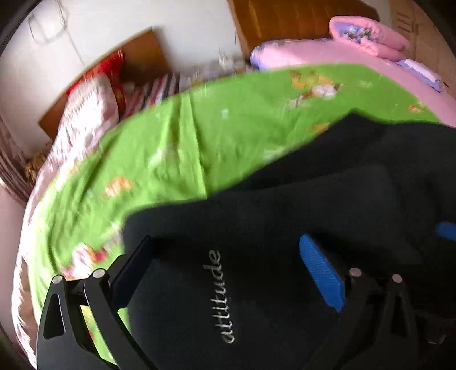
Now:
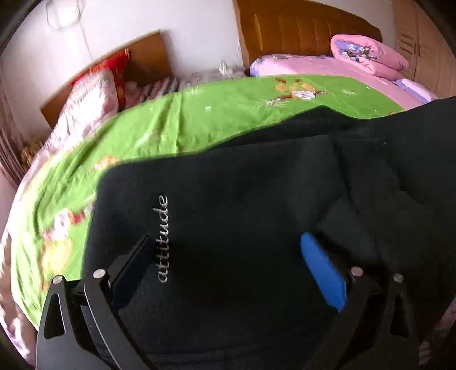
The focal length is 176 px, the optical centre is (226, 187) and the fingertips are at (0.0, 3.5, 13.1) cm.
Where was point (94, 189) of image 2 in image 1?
[111, 221]
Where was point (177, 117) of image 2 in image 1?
[192, 126]
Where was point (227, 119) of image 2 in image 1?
[251, 126]
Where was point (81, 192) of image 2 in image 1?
[95, 223]
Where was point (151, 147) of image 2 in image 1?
[170, 168]
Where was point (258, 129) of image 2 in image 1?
[299, 148]
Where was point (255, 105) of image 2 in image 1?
[279, 106]
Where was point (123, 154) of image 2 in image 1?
[136, 175]
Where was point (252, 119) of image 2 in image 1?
[280, 125]
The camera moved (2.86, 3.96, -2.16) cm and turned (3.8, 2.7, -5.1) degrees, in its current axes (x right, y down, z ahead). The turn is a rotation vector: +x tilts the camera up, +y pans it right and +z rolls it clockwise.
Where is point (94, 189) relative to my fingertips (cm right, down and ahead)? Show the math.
Match in image 1: (111, 221)
Lens distortion: too large to triangulate
Estimated depth ≈ 20.2 cm
Right of the camera ≈ -19.3 cm
Down from the camera ≈ 0.3 cm
From the fingertips = (right, down, depth) - fingertips = (-19.3, 0.3, 20.2) - (0.0, 3.5, 13.1) = (-19.3, -3.2, 7.1) cm
Would closing now pinch that exact spot? no
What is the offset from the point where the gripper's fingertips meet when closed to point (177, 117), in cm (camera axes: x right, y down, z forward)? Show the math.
Match in image 1: (192, 126)
Lens distortion: too large to triangulate
Estimated depth ≈ 28.3 cm
Right of the camera ≈ -8.6 cm
Down from the camera ≈ -12.2 cm
From the fingertips = (right, down, depth) - fingertips = (-8.6, -12.2, 28.3) - (0.0, 3.5, 13.1) = (-8.6, -15.7, 15.2) cm
Would closing now pinch that exact spot? no
